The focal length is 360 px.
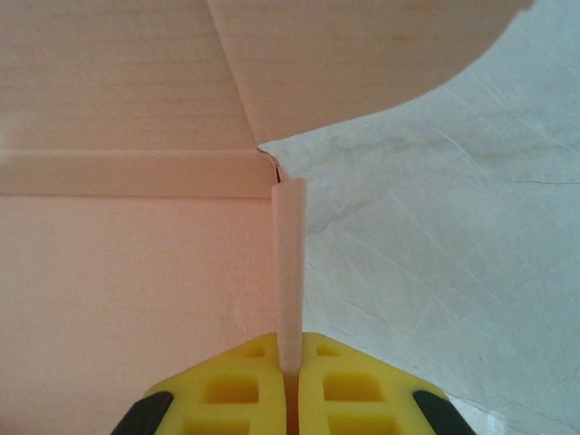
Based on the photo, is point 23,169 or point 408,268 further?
point 408,268

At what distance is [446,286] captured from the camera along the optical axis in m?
0.157

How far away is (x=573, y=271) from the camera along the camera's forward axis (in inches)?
5.22

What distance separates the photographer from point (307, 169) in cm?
18.9

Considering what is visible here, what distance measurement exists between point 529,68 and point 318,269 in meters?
0.126

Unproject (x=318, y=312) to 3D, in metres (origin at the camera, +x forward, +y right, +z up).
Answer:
(0.192, 0.018, -0.050)

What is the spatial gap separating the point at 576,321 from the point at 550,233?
34 mm

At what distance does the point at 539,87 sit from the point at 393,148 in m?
0.058

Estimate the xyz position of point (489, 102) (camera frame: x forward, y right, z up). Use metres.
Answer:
(0.143, 0.082, 0.047)

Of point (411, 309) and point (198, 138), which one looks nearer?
point (198, 138)

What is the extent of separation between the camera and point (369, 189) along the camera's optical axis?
0.172 metres

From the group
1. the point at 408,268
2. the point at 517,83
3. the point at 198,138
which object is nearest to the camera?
the point at 198,138

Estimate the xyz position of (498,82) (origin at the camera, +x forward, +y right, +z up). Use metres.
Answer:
(0.140, 0.085, 0.054)

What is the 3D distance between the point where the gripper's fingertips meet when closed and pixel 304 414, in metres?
0.036

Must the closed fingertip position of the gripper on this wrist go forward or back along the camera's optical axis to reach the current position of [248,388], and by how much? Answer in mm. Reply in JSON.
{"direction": "back", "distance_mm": 22}

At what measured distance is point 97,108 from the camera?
0.110 m

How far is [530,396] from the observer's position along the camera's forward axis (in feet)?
0.468

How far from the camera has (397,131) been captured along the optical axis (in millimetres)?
163

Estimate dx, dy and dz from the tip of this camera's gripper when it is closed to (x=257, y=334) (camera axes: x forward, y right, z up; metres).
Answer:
(0.020, -0.010, -0.002)

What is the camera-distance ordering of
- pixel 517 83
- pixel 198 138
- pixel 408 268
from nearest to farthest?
pixel 198 138 < pixel 517 83 < pixel 408 268

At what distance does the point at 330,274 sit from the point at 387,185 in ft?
0.178

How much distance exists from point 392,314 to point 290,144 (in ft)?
0.334

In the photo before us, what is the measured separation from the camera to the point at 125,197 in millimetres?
119

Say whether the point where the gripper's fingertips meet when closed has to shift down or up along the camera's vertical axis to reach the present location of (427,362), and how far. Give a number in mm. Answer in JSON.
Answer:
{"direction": "down", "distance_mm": 32}

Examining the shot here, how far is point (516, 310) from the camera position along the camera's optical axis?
0.143m

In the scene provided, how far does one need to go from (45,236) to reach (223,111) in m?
0.077

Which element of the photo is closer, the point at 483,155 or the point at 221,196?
the point at 221,196
